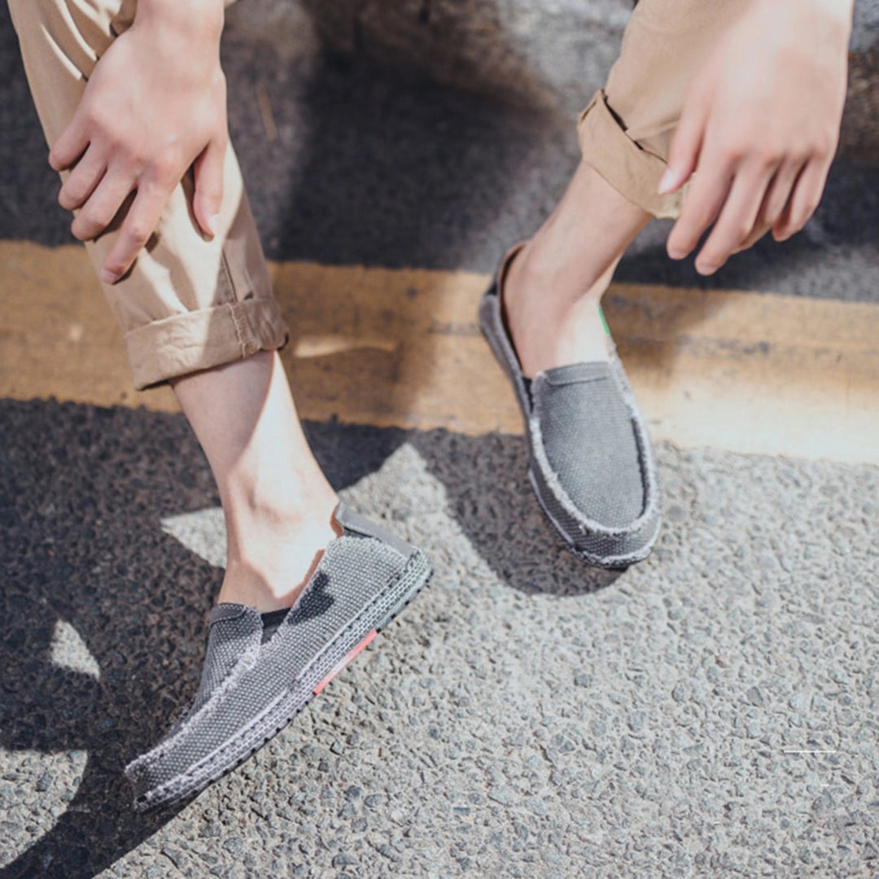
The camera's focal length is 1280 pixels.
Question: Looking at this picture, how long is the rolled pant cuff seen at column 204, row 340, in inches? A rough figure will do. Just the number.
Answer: 5

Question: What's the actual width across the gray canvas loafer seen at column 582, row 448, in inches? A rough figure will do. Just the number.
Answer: 4

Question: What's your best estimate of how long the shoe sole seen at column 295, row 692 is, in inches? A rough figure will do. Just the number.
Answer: 11

